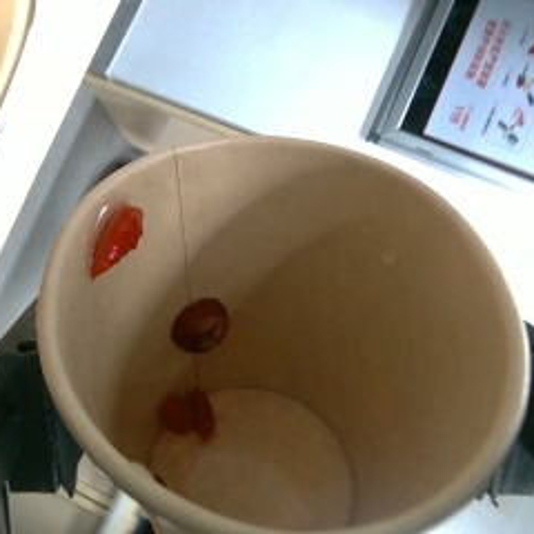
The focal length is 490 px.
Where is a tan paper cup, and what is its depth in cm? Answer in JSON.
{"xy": [285, 334], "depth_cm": 13.4}
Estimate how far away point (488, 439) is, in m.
0.062
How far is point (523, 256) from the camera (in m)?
1.465
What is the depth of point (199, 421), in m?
0.132
